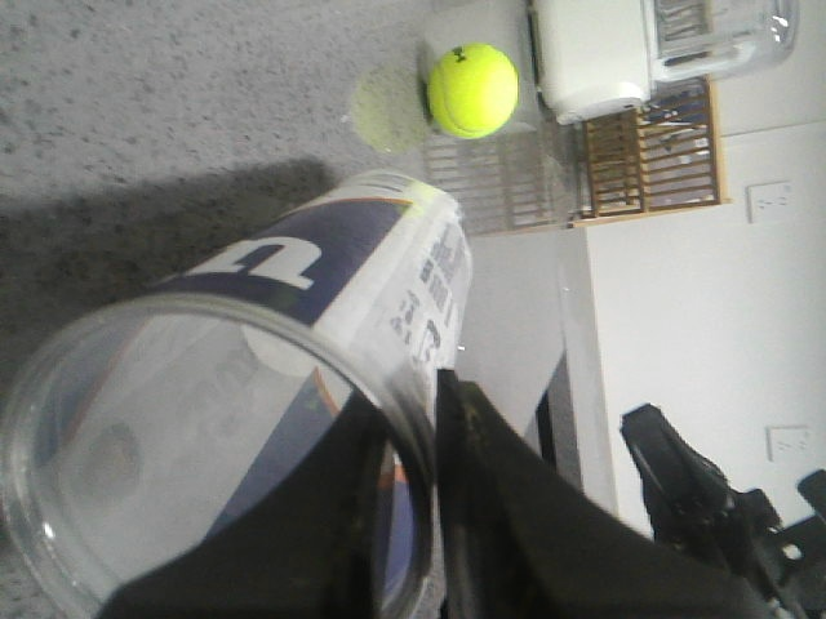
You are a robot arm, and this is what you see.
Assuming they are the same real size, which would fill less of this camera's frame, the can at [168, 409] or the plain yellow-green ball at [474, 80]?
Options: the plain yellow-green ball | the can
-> the plain yellow-green ball
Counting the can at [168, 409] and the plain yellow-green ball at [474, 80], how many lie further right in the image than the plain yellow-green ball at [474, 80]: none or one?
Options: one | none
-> none
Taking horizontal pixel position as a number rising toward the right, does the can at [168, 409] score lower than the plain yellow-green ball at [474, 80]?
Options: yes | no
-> yes
